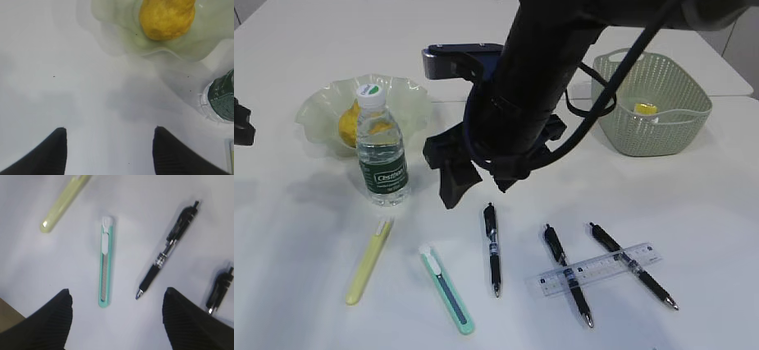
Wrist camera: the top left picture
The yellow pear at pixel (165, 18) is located 19.6 centimetres from the end effector's fingertips.
